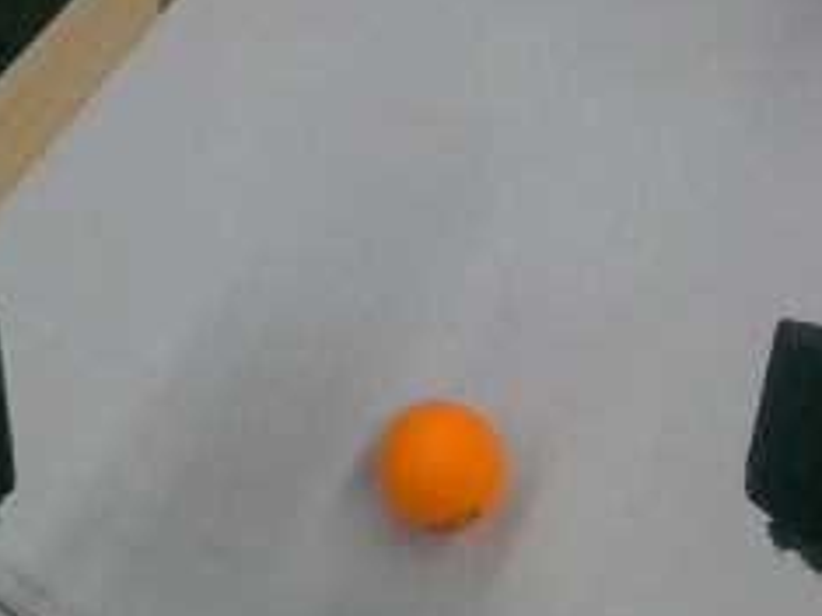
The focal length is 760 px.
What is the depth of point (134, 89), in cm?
40.6
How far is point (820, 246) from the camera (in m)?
0.28
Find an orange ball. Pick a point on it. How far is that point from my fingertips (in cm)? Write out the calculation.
Where the fingertips would meet: pixel (376, 344), depth ≈ 11.4 cm
Orange ball: pixel (442, 442), depth ≈ 23.1 cm
Ahead = object depth - fingertip depth = 23.1 - 11.4 = 11.7 cm
Right of the fingertips ≈ 3.0 cm
Down from the fingertips ≈ 3.8 cm
Straight-line distance = sqrt(ahead^2 + right^2 + down^2) = sqrt(11.7^2 + 3.0^2 + 3.8^2) = 12.7 cm
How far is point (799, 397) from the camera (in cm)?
8.0
